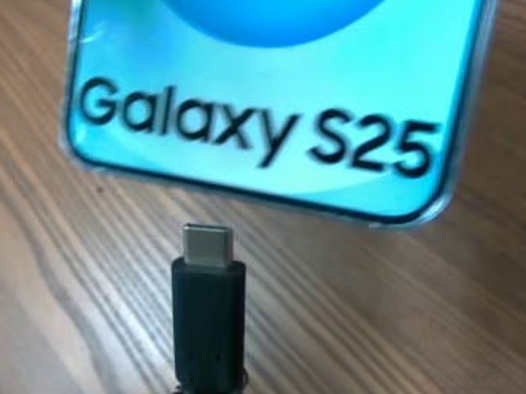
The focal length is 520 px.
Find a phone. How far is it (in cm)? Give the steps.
Position in the image: (282, 38)
Edge pixels: (68, 52), (475, 86)
Apparent size = √((475 - 68)² + (86 - 52)²) = 408 px
Physical size ≈ 6.9 cm
Depth = focal length · physical size / apparent size = 520 · 6.9 / 408 = 8.8 cm
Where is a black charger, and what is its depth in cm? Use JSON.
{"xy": [208, 316], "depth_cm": 9.1}
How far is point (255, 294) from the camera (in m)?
0.245
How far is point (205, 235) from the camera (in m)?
0.088
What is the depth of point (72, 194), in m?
0.322
